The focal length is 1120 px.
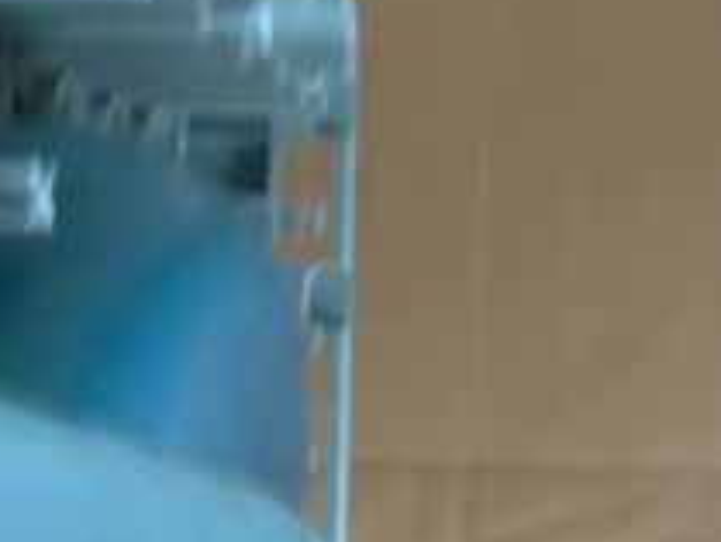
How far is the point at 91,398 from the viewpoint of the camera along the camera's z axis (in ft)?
0.722

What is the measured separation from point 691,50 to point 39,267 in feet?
1.889

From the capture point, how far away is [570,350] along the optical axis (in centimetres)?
72.5

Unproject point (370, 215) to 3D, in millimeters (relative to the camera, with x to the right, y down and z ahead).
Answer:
(9, -37, 741)

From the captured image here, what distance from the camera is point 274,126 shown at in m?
0.563

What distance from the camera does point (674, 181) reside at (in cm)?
71.2

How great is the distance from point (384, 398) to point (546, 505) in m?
0.126

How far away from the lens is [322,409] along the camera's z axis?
22.30 inches

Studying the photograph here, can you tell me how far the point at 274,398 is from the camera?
31.0cm

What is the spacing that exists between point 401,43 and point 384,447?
265 mm

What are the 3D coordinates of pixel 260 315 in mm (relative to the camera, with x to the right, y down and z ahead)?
(-24, 11, 295)

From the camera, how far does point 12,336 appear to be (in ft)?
0.700

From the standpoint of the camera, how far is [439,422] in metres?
0.739

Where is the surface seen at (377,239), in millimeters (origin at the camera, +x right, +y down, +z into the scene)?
(14, -21, 741)

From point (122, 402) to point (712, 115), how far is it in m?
0.570

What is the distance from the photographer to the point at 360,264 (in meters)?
0.743
